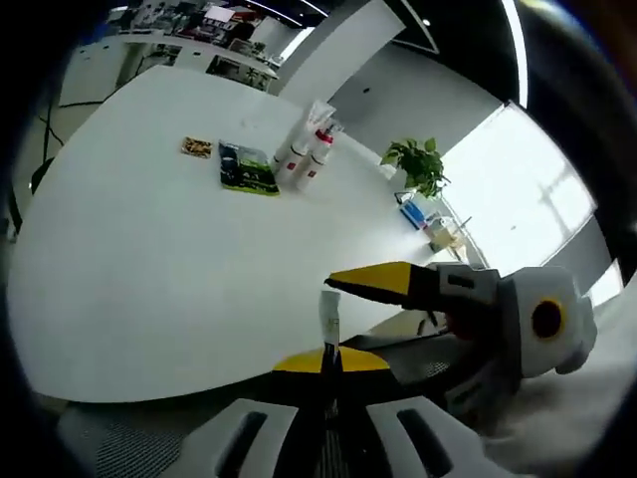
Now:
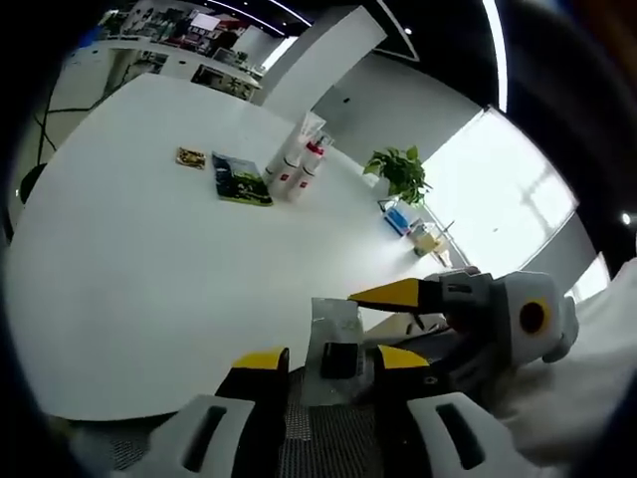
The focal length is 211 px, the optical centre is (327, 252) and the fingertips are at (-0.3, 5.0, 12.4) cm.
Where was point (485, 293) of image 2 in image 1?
[491, 290]
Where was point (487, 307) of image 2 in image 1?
[493, 307]
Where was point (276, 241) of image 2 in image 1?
[279, 231]
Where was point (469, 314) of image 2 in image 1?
[473, 315]
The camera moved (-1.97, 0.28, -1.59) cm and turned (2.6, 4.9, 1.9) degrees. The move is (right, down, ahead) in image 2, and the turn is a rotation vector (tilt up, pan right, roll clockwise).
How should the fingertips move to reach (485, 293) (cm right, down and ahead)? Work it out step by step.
Same point in image 1: (491, 290)
Lens distortion: too large to triangulate
Depth by eye ~ 13.8 cm
Right of the camera ~ 13.2 cm
Down from the camera ~ 3.4 cm
From the fingertips = (right, down, depth) - fingertips = (13.2, 3.4, 13.8) - (-0.3, 5.0, 12.4) = (13.5, -1.6, 1.4) cm
If I closed now, would that point be between the fingertips? no
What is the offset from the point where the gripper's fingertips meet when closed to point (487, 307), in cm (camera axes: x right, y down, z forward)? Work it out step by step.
Same point in image 1: (493, 307)
Lens distortion: too large to triangulate
Depth by eye ~ 13.3 cm
Right of the camera ~ 13.1 cm
Down from the camera ~ 4.5 cm
From the fingertips = (right, down, depth) - fingertips = (13.1, 4.5, 13.3) - (-0.3, 5.0, 12.4) = (13.4, -0.5, 0.9) cm
If I closed now, would that point be between the fingertips? no
